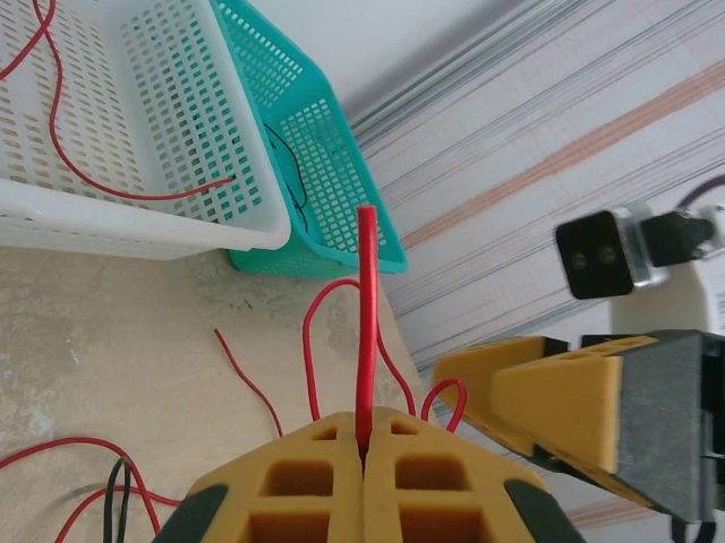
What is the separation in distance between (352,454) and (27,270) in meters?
0.291

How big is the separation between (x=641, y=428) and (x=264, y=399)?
322 mm

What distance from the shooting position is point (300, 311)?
1.703ft

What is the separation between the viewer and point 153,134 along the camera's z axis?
40.7cm

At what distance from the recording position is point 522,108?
2.499ft

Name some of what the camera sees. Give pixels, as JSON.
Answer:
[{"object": "red cable", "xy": [366, 317]}]

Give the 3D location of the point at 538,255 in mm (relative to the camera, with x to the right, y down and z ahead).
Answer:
(302, -23, 736)

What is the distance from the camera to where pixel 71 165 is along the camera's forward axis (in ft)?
1.035

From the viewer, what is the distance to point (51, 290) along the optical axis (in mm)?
282

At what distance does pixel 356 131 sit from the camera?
0.895m

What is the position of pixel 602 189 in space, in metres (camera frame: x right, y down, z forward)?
(0.391, -0.127, 0.702)

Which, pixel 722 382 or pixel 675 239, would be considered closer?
pixel 722 382

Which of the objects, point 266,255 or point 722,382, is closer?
point 722,382

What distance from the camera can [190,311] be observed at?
0.375 metres

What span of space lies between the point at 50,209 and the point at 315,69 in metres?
0.539

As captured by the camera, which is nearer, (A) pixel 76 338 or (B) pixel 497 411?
(B) pixel 497 411

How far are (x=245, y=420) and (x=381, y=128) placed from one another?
26.07 inches

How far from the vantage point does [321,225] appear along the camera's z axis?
0.637m
